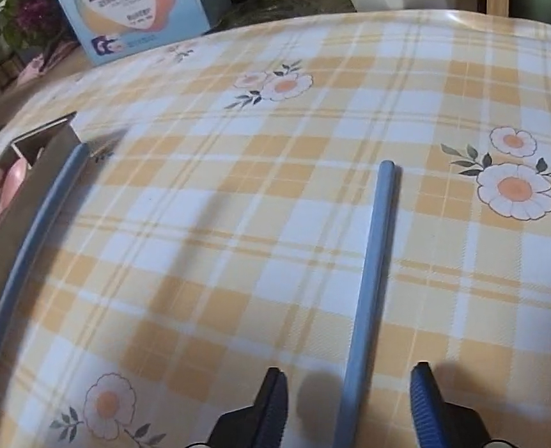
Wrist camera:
Query: The spot at pixel (537, 322) — depth? Reply in plain English.
Result: It's 0.119 m away.
Query: The spot at pixel (342, 203) — depth? Reply in plain English.
Result: The depth is 0.185 m.
Query: Depth estimate for the spot at pixel (391, 409), please. Reply in plain English.
Result: Somewhere near 0.117 m.
Query: So is the spot at pixel (161, 6) further from the camera than 0.24 m, would you say? Return a boolean.
Result: True
Query: I want to know how far the spot at pixel (388, 106) is from the camera. Reply in plain English.
Result: 0.228 m from the camera.
Query: Pick the farther one: the spot at pixel (245, 365) or the spot at pixel (144, 283). Reply in plain English.
Result: It would be the spot at pixel (144, 283).
Query: In the actual world, the spot at pixel (144, 283) is how far from the spot at pixel (388, 106)? Reply in plain English.
Result: I get 0.171 m.
